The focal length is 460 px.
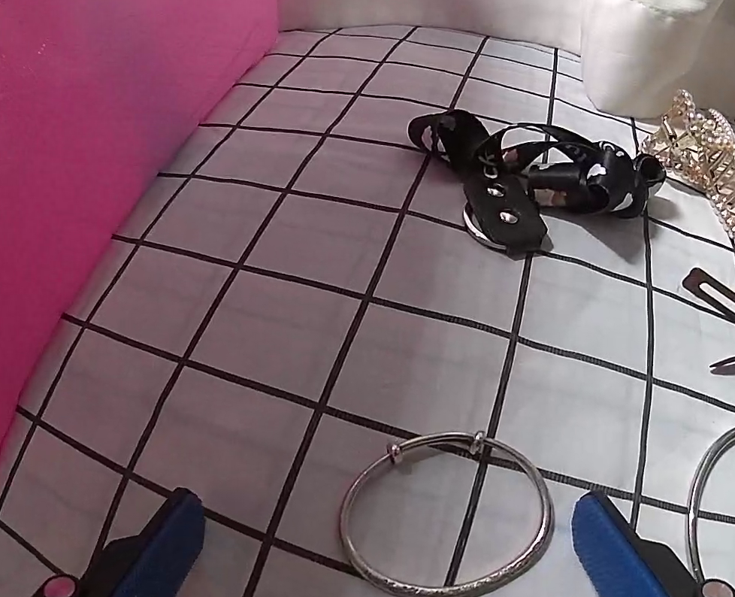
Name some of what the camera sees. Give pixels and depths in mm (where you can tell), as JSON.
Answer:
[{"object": "textured silver bangle", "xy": [448, 519]}, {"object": "black strap accessory", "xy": [527, 177], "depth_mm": 164}, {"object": "grid-print bed sheet", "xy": [313, 328], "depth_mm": 141}]

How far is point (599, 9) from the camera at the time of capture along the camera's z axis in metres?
0.18

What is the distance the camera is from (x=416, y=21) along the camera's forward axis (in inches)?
11.07

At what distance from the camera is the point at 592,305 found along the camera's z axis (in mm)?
142

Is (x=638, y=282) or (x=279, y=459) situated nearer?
(x=279, y=459)

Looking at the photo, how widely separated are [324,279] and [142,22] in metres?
0.12

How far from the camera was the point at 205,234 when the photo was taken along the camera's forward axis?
16.7 centimetres

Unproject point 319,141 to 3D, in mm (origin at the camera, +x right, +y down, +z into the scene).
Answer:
(-21, -70, 197)

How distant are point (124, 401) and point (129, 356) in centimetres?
1.6

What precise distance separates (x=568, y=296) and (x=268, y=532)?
11.8 cm

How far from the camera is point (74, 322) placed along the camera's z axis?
148 millimetres

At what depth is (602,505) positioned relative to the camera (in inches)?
3.55

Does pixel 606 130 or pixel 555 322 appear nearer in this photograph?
pixel 555 322

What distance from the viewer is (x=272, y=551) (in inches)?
4.05

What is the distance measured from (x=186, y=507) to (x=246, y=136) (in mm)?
166

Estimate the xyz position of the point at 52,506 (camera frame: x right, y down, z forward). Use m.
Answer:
(-0.101, 0.060, 0.109)

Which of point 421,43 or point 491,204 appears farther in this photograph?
point 421,43

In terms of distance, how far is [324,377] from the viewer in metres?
0.13
